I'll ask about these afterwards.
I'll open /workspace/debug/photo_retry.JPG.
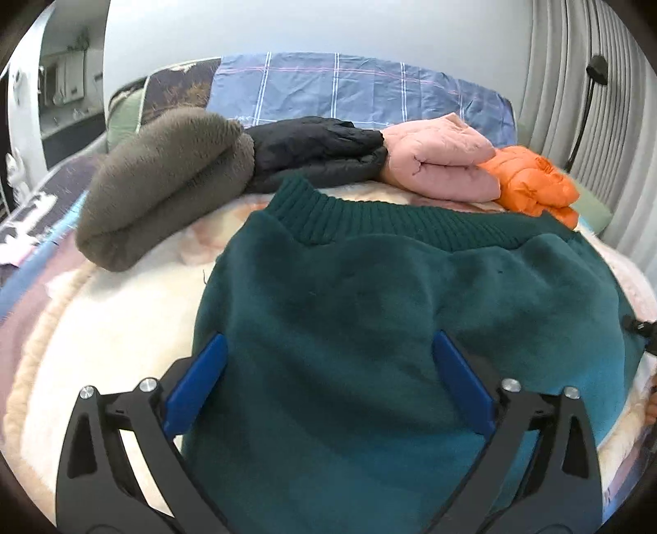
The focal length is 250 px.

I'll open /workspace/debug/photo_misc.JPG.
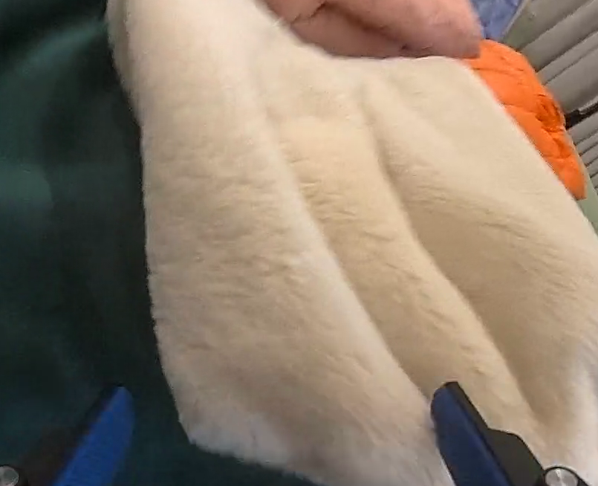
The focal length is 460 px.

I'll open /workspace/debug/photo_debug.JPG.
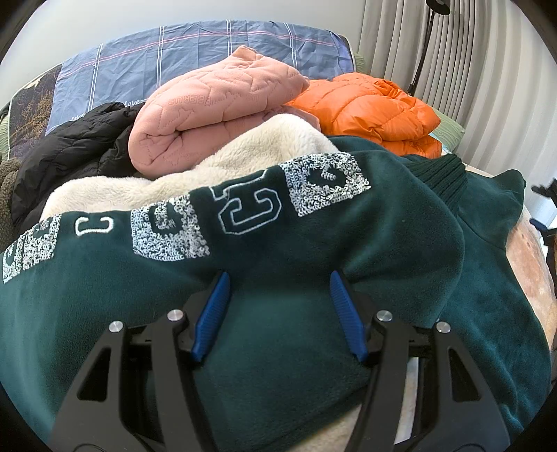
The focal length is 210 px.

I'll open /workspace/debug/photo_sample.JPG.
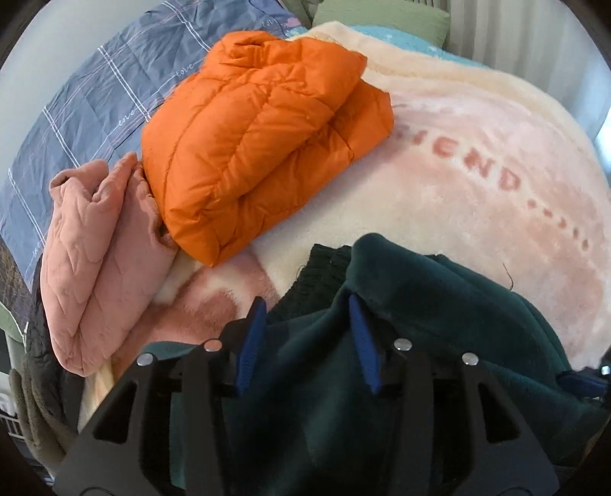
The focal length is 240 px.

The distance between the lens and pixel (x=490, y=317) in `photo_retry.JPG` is 11.9cm.
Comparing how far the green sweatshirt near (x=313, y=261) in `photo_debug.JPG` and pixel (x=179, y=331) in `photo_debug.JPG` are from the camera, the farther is the green sweatshirt near (x=313, y=261) in `photo_debug.JPG`.
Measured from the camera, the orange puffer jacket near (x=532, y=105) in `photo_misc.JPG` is 45.6cm away.
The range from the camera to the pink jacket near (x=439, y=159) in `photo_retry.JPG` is 33.8cm.
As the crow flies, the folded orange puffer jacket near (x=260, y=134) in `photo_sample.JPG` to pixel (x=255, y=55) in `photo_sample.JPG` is 10.0cm.
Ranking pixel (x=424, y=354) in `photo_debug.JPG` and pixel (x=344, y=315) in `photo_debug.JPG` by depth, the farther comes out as pixel (x=344, y=315) in `photo_debug.JPG`.
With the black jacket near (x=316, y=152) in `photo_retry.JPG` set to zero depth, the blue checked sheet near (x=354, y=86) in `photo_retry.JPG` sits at 56.8cm.
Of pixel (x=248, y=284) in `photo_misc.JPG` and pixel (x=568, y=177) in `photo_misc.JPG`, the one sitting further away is pixel (x=568, y=177) in `photo_misc.JPG`.
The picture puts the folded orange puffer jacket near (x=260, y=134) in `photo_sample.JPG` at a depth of 15.2cm.
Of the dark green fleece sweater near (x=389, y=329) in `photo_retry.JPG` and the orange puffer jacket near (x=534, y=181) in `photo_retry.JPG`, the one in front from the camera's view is the dark green fleece sweater.
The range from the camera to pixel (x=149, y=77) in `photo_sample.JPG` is 51.3cm.
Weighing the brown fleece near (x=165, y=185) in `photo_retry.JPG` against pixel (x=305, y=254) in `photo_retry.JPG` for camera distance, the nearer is pixel (x=305, y=254) in `photo_retry.JPG`.
